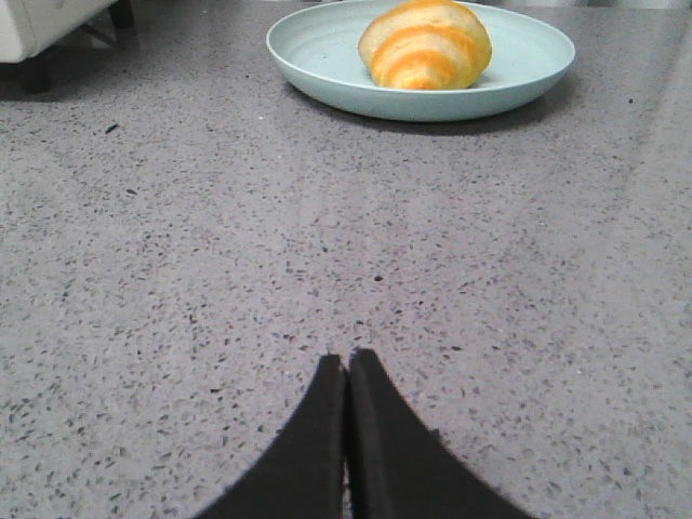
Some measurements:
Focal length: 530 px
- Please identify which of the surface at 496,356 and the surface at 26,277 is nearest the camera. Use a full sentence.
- Looking at the surface at 496,356 and the surface at 26,277, the camera sits closer to the surface at 496,356.
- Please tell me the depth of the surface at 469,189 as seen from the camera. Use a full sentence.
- The distance between the lens and the surface at 469,189 is 25.9 cm.
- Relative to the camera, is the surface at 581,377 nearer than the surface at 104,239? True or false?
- true
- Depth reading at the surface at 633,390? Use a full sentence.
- The z-distance from the camera to the surface at 633,390 is 16.6 cm.
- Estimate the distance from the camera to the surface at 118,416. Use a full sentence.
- The surface at 118,416 lies at roughly 15.6 cm from the camera.
